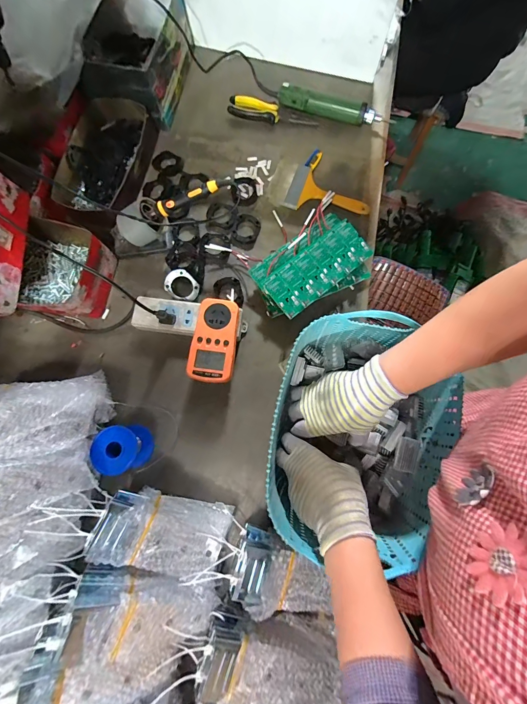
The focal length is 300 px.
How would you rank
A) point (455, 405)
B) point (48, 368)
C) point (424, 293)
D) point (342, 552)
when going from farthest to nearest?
point (424, 293) > point (48, 368) > point (455, 405) > point (342, 552)

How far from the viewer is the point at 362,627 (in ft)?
0.844

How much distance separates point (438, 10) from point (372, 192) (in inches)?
25.94

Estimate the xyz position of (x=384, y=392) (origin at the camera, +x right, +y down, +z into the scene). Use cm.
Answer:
(14.1, 4.7, 35.0)

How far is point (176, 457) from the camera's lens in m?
0.505

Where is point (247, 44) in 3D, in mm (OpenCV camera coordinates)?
(-33, -655, 609)

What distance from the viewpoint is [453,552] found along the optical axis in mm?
196

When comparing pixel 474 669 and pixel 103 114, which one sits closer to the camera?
pixel 474 669

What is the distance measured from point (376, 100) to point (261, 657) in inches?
39.23

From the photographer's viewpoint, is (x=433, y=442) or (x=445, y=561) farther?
(x=433, y=442)

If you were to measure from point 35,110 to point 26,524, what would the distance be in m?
0.643

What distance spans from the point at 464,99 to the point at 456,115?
5.1 cm

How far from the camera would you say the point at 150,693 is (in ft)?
1.277

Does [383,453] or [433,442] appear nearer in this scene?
[433,442]

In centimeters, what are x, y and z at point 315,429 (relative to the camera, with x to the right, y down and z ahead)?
(6.8, 9.8, 39.7)

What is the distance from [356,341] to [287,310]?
0.414ft

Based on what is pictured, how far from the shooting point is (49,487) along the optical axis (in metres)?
0.393

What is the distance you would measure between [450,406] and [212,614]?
407mm

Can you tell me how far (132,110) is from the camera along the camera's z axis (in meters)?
0.573

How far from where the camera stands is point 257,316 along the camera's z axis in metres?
0.544

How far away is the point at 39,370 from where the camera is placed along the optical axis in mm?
538

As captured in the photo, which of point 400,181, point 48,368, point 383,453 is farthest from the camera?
point 400,181

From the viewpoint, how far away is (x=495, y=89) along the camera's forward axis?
1.467 meters
